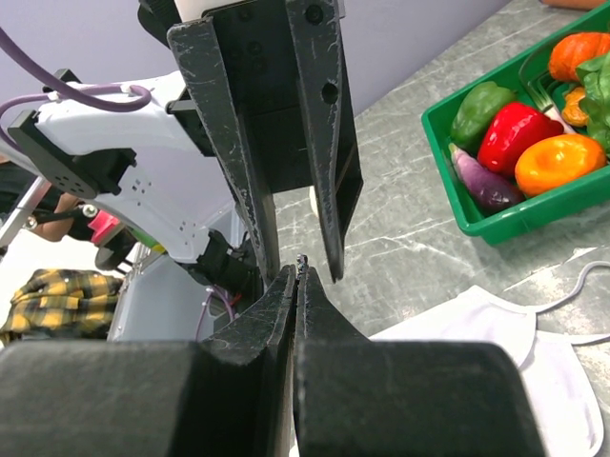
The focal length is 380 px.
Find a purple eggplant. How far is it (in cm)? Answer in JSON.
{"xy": [494, 194], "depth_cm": 43.9}
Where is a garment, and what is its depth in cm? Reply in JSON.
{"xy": [62, 304], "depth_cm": 132.5}
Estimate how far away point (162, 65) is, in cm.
72.6
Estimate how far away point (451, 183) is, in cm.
46.9
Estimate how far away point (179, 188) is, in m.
0.940
